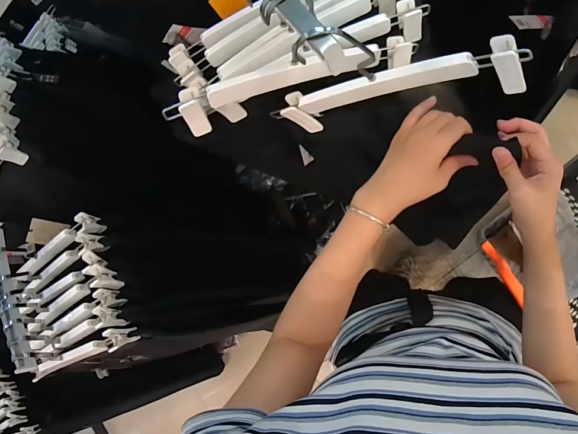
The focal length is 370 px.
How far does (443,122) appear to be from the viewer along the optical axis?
354 mm

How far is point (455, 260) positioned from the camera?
53.51 inches

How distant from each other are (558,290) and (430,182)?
7.41 inches

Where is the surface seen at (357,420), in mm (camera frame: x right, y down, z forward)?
(40, 140, 221)

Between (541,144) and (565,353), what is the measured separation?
0.794ft

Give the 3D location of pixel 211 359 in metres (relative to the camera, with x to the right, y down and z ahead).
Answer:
(-0.365, 0.604, 1.499)

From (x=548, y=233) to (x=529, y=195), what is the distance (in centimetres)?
4.9

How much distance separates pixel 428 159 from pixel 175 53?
1.152 ft

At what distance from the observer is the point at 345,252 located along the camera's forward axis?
378mm

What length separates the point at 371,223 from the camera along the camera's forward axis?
37.1 centimetres

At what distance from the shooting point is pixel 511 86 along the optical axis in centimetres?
27.7

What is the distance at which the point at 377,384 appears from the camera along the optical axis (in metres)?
0.251

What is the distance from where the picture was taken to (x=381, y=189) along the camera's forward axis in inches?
14.59

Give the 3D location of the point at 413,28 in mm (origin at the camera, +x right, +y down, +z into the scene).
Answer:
(138, -233, 385)

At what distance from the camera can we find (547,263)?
1.008 feet

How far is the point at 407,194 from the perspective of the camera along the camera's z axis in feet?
1.199
